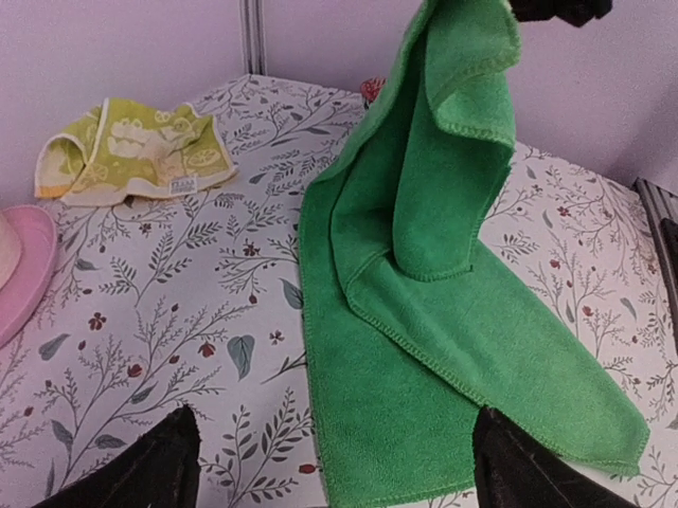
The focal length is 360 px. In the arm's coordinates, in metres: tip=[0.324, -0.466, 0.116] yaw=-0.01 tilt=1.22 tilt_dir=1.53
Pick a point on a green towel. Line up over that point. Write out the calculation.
Green towel: at (425, 330)
Where the gripper would land: (324, 481)
Offset right in the picture ~ 0.065 m
Offset up in the picture ~ 0.095 m
Picture right, in the arm's axes = (cos(yaw), sin(yaw)) = (cos(-0.01), sin(-0.01)) = (1.000, -0.010)
Picture up, in the arm's axes = (-sin(yaw), cos(yaw)) = (0.010, 1.000)
Move = offset right * picture right + offset up * picture up = 0.065 * (1.000, -0.010) + 0.095 * (0.010, 1.000) = (0.066, 0.094) m
New position = tip + move = (0.324, -0.466) + (0.066, 0.094) = (0.390, -0.372) m
Length of the move = sqrt(0.066**2 + 0.094**2) = 0.115 m
Lined up already (within 0.02 m)? 0.115 >= 0.02, so no
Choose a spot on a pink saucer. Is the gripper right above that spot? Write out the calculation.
Pink saucer: at (32, 269)
Where the gripper would land: (324, 481)
Offset right in the picture ~ -0.282 m
Offset up in the picture ~ 0.140 m
Picture right, in the arm's axes = (cos(yaw), sin(yaw)) = (cos(-0.01), sin(-0.01)) = (1.000, -0.010)
Picture up, in the arm's axes = (-sin(yaw), cos(yaw)) = (0.010, 1.000)
Move = offset right * picture right + offset up * picture up = -0.282 * (1.000, -0.010) + 0.140 * (0.010, 1.000) = (-0.281, 0.143) m
New position = tip + move = (0.324, -0.466) + (-0.281, 0.143) = (0.043, -0.323) m
Length of the move = sqrt((-0.281)**2 + 0.143**2) = 0.315 m
Lined up (within 0.02 m)? 0.315 >= 0.02, so no
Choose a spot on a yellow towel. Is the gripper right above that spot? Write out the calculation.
Yellow towel: at (128, 147)
Where the gripper would land: (324, 481)
Offset right in the picture ~ -0.257 m
Offset up in the picture ~ 0.342 m
Picture right, in the arm's axes = (cos(yaw), sin(yaw)) = (cos(-0.01), sin(-0.01)) = (1.000, -0.010)
Picture up, in the arm's axes = (-sin(yaw), cos(yaw)) = (0.010, 1.000)
Move = offset right * picture right + offset up * picture up = -0.257 * (1.000, -0.010) + 0.342 * (0.010, 1.000) = (-0.254, 0.345) m
New position = tip + move = (0.324, -0.466) + (-0.254, 0.345) = (0.070, -0.121) m
Length of the move = sqrt((-0.254)**2 + 0.345**2) = 0.428 m
Lined up (within 0.02 m)? 0.428 >= 0.02, so no
